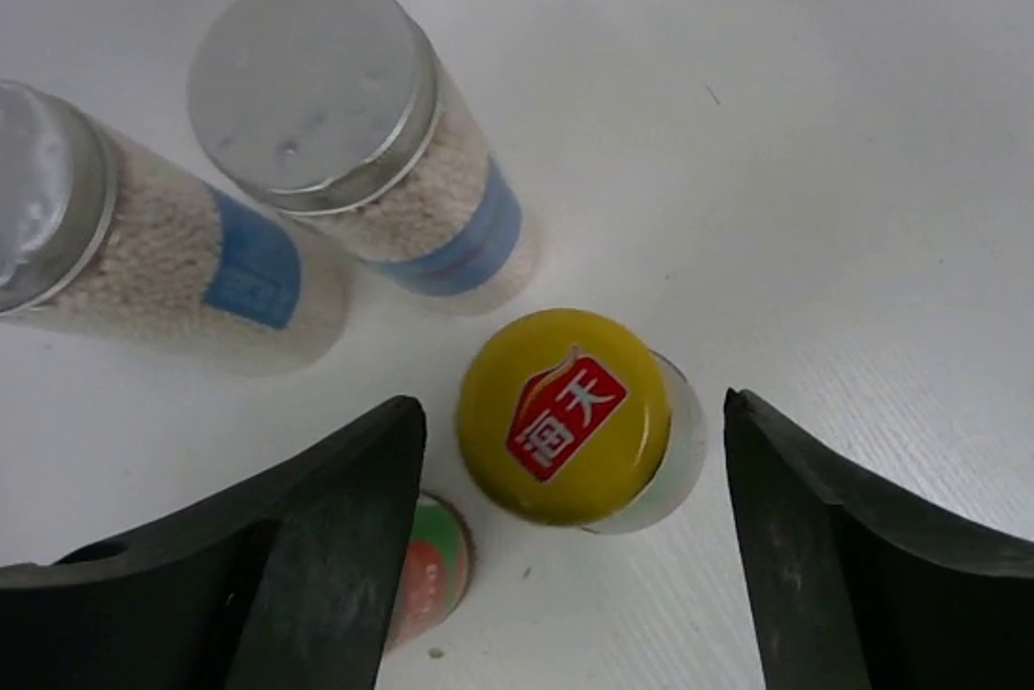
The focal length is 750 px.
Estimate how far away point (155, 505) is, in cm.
30.7
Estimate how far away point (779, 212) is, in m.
0.30
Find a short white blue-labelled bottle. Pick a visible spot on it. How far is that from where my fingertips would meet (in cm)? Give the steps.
Where the fingertips would meet: at (572, 412), depth ≈ 14.9 cm
Short white blue-labelled bottle: at (324, 103), depth ≈ 16.8 cm
Forward = object depth - fingertip depth = 16.8 - 14.9 = 1.9 cm
Right of the fingertips ≈ -5.7 cm
Down from the fingertips ≈ -6.7 cm
Total distance = √(forward² + right² + down²) = √(1.9² + (-5.7)² + (-6.7)²) = 9.0 cm
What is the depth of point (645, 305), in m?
0.30
